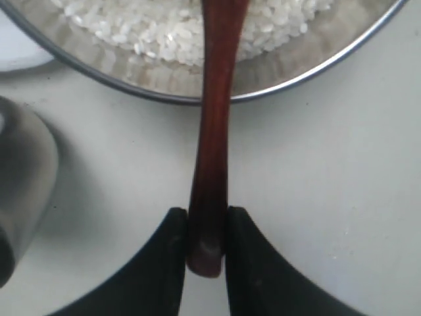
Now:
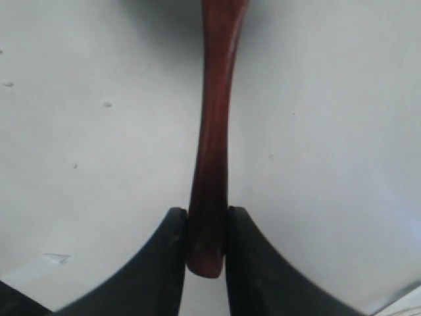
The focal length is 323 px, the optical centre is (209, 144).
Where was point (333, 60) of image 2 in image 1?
hidden
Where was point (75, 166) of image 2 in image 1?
out of view
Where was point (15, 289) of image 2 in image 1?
out of view
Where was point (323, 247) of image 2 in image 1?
out of view
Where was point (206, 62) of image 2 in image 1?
moved
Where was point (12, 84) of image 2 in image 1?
out of view
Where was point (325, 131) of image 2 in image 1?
hidden
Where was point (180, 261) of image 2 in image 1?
on the gripper
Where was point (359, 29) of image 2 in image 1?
hidden
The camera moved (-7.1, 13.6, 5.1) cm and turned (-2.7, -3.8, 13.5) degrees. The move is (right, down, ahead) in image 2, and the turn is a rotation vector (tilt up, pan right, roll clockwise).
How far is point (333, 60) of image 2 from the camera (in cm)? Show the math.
Match in image 1: hidden, so can't triangulate
Depth: about 21.1 cm
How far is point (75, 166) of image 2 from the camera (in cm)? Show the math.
Match in image 1: out of view, so can't triangulate
Depth: about 21.7 cm
